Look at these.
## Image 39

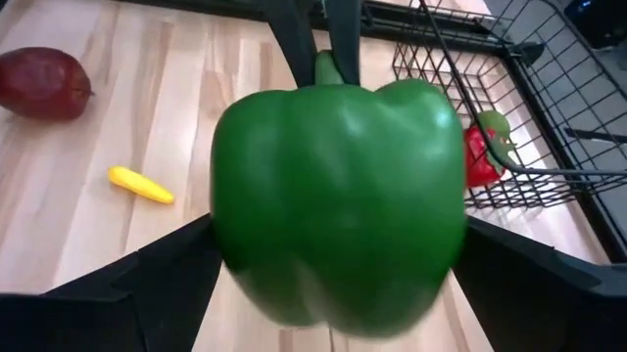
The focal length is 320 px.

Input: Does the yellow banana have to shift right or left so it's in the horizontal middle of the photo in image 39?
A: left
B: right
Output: B
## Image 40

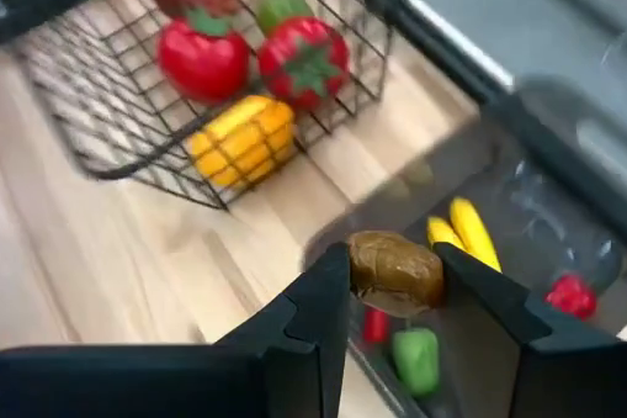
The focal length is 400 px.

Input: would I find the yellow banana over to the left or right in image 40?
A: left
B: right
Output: B
